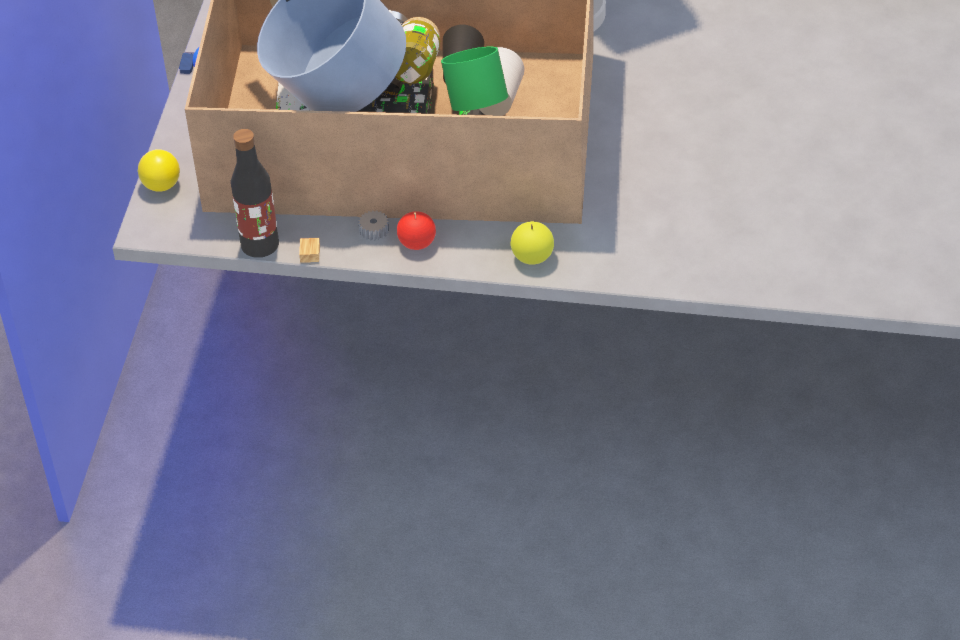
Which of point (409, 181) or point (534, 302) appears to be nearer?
point (409, 181)

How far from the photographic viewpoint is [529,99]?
3788 mm

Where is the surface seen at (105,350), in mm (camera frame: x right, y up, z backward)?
(-696, -57, -4280)

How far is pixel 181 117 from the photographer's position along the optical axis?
149.33 inches

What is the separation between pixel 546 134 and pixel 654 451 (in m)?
0.947

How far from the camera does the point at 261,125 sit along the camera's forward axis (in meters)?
3.493

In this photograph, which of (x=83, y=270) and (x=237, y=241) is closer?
(x=237, y=241)

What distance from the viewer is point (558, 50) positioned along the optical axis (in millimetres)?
3858

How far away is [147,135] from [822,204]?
1.439 metres

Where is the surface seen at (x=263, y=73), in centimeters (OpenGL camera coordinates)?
(-36.2, 41.3, -385.4)

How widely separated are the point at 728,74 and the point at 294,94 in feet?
2.510

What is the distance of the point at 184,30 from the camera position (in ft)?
16.598

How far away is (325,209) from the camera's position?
3618mm

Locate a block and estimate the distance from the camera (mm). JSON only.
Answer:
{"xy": [309, 250], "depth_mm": 3554}

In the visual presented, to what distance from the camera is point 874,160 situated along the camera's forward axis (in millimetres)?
3669

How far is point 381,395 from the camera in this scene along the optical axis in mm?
4334

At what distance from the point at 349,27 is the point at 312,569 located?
101.5cm

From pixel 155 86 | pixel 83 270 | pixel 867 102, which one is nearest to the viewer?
pixel 867 102

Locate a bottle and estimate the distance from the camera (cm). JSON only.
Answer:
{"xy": [253, 199], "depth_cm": 347.8}
